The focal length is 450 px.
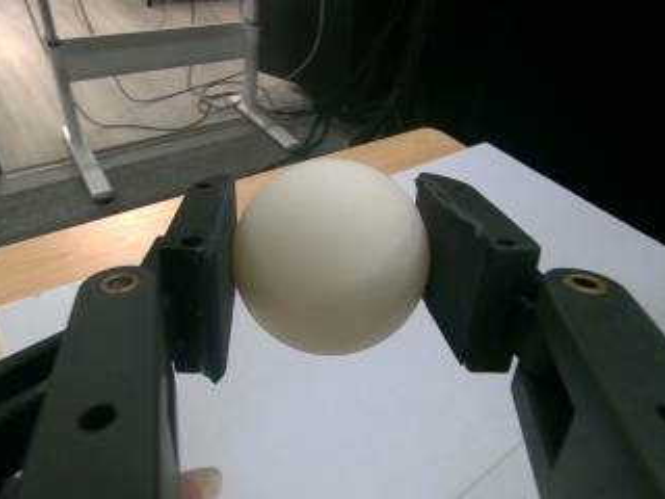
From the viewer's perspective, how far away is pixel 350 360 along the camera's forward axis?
0.36 m

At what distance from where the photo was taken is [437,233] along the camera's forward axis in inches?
4.08

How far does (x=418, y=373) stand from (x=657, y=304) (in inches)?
10.94

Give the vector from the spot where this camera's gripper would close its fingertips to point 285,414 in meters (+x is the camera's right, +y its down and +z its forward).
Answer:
(-0.029, 0.120, 0.205)

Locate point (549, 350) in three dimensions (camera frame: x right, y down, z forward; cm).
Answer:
(3.5, 1.6, 7.6)

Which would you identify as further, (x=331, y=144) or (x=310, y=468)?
(x=331, y=144)

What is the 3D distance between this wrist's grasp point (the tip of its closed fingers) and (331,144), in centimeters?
199.2

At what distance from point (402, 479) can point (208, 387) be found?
144 millimetres

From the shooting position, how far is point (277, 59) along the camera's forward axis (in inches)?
81.48

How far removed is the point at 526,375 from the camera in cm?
8.2

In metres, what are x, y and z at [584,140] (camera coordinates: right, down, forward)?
(0.670, -0.291, 1.253)

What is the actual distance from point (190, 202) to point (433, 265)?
0.06m

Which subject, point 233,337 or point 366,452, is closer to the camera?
point 366,452

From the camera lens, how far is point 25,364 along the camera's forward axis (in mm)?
69

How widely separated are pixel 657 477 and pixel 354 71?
200.4 centimetres

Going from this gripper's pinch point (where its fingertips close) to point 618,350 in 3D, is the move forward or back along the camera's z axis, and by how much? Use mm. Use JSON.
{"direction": "back", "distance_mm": 42}

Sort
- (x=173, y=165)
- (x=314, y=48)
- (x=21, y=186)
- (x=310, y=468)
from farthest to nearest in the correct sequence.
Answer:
(x=314, y=48), (x=173, y=165), (x=21, y=186), (x=310, y=468)

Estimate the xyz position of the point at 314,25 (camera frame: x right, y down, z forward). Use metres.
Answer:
(-0.077, -0.943, 1.896)

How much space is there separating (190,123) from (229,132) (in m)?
0.19

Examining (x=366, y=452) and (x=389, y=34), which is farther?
(x=389, y=34)

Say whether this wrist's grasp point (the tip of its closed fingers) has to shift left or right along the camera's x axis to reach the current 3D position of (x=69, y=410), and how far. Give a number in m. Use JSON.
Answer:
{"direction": "left", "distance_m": 0.026}

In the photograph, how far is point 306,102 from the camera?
236.4 cm

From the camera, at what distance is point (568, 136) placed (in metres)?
1.29

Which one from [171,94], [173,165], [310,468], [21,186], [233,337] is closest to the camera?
[310,468]

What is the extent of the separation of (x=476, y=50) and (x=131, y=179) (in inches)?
50.43

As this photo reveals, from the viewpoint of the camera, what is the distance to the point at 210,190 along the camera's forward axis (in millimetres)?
102

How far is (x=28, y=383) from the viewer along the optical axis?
2.72 inches
